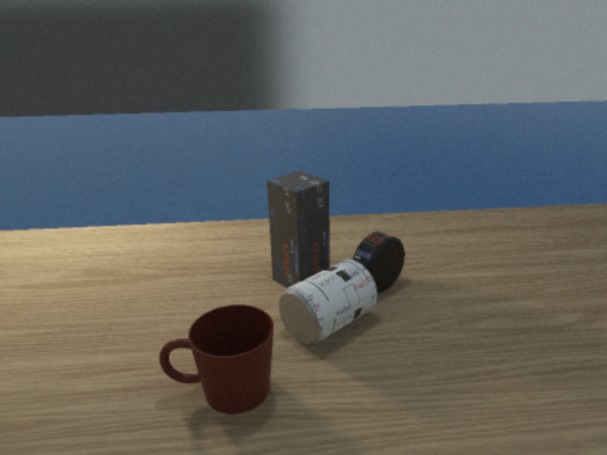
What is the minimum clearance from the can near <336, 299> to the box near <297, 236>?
0.037 m
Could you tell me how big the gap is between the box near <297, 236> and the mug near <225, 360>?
0.146 m
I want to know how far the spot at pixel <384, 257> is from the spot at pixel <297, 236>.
0.124 m
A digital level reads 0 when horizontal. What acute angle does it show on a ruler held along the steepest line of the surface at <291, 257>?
90 deg
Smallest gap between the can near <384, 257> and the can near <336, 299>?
0.015 m
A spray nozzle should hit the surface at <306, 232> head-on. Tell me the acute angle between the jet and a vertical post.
90 deg
